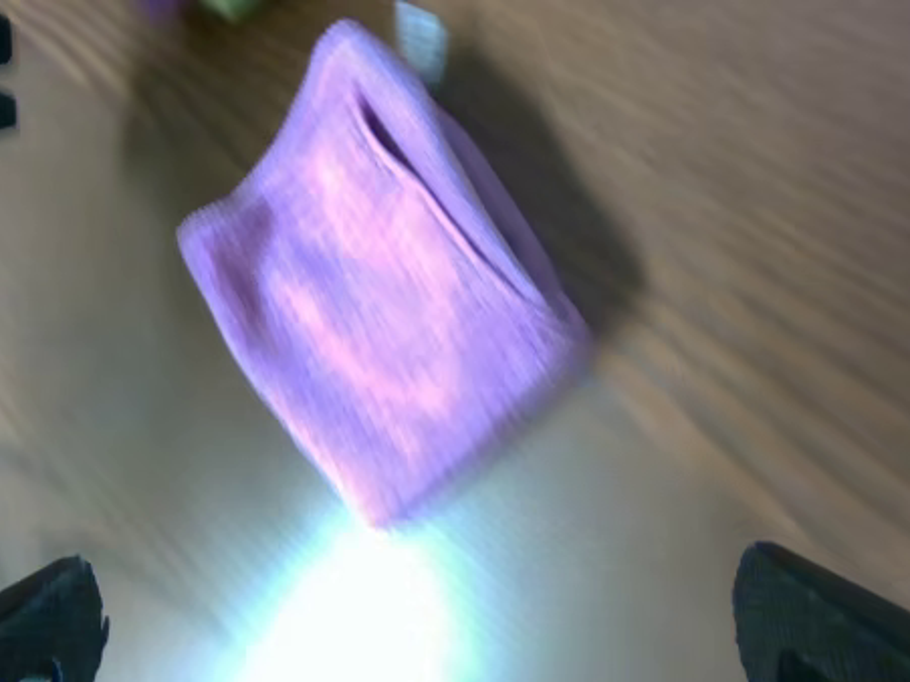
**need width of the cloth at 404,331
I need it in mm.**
122 millimetres

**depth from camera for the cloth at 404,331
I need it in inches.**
9.0 inches

